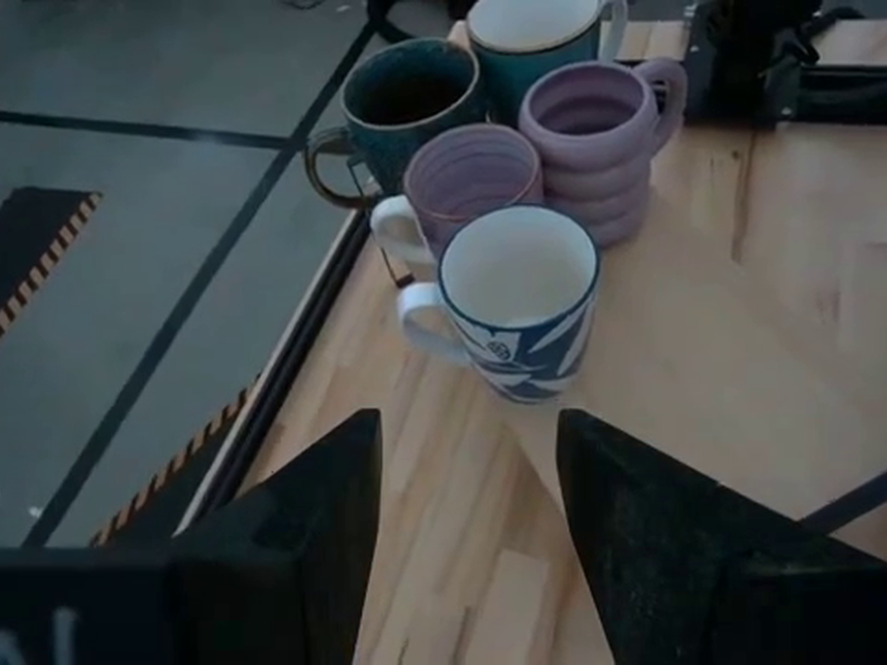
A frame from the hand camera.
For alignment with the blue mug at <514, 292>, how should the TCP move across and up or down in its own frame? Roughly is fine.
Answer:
1 in to the right and 1 in down.
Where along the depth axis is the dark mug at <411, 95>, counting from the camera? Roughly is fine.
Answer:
18 in.
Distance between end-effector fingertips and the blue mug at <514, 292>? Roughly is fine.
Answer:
8 in.
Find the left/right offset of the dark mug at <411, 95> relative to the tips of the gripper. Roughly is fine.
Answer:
1 in to the left.
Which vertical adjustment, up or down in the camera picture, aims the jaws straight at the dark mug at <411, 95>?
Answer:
Up.
